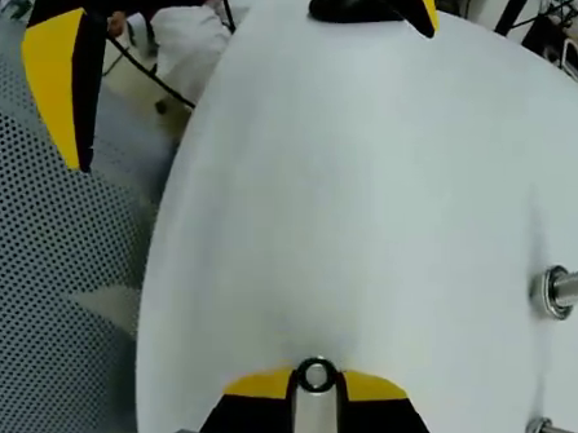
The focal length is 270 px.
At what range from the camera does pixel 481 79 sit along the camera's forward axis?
200 millimetres

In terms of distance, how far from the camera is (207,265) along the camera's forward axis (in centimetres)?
14.2

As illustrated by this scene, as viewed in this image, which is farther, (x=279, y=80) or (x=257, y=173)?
(x=279, y=80)

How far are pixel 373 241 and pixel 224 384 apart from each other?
109mm

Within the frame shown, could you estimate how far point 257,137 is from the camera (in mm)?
173

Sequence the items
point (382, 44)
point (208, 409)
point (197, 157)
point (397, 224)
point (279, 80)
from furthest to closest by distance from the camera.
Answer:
point (382, 44) → point (279, 80) → point (197, 157) → point (397, 224) → point (208, 409)

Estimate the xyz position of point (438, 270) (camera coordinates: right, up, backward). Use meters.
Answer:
(0.082, -0.028, -0.132)

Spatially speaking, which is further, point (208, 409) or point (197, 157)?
point (197, 157)

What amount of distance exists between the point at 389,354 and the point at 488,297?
0.070 meters

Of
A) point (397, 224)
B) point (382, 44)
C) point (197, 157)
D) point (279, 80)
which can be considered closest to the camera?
point (397, 224)

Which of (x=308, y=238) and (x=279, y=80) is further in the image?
(x=279, y=80)

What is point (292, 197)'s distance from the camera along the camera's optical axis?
154 millimetres

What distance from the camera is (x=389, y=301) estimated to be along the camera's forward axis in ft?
0.420

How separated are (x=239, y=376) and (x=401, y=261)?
10.3cm

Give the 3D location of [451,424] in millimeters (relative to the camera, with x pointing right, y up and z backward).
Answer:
(89, -111, -97)

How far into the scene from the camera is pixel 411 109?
0.179m

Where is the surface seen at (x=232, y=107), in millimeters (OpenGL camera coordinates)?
(-41, 79, -186)

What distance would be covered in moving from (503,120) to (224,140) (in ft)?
0.761

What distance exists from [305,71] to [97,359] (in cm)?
24.5

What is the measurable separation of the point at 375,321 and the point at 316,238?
53mm

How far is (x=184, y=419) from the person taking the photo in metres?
0.109

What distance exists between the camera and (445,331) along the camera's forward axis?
0.119 meters

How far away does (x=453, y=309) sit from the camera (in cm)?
12.3
